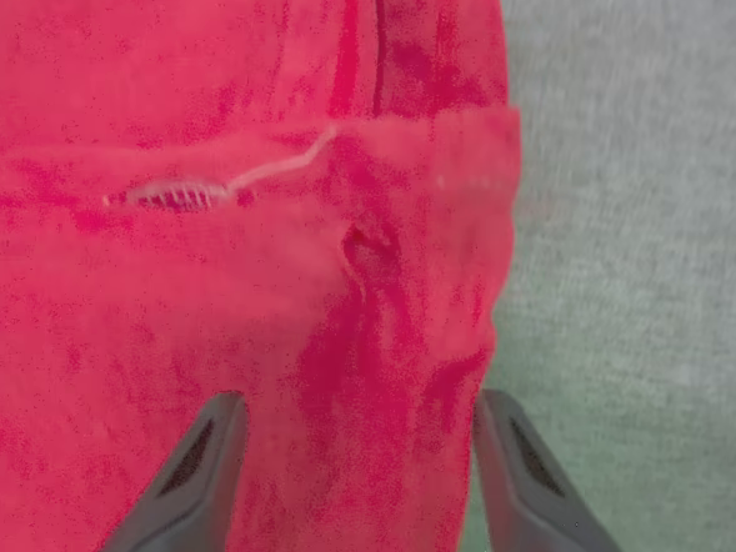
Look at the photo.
How far into the scene is the spot at pixel [66, 58], counting from the camera? Roughly is fine. Close to 14 centimetres.
Is the spot at pixel [189, 536] more distant from the camera than 10 centimetres? (yes/no) No
Camera-to-spot at pixel [536, 226] range? Roughly is fine. Around 13 centimetres.
How far away does the spot at pixel [372, 290] sit from the point where this was shot? Roughly is fine. That's 12 centimetres.
Is the spot at pixel [579, 521] or the spot at pixel [560, 446] the nearer one? Looks like the spot at pixel [579, 521].
What's the z-distance of the spot at pixel [44, 460] from the camera? Roughly is fine. The depth is 12 centimetres.
